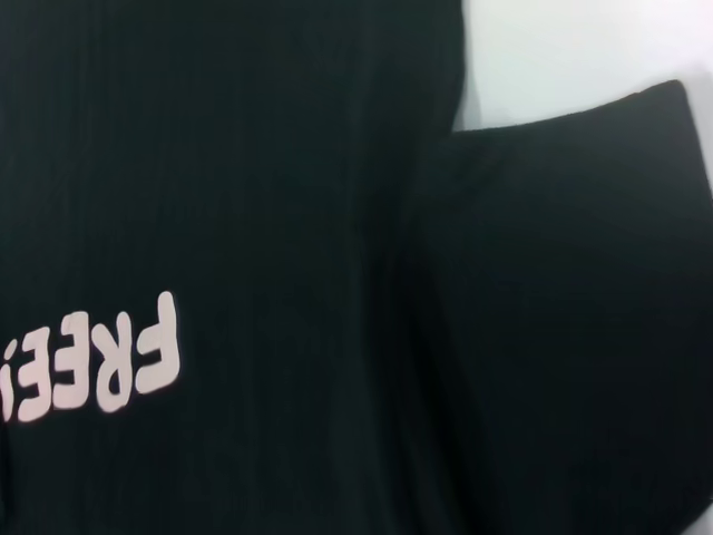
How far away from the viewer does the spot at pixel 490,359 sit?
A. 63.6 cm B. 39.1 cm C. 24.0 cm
C
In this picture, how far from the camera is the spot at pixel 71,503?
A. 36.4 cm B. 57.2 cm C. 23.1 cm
A
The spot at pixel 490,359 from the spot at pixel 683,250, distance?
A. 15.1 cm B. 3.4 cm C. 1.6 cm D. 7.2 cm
D
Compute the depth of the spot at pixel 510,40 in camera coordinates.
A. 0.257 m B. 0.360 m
A
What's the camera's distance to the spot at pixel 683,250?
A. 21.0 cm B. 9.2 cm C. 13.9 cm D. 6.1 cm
A
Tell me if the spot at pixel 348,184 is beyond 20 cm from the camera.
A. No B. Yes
B
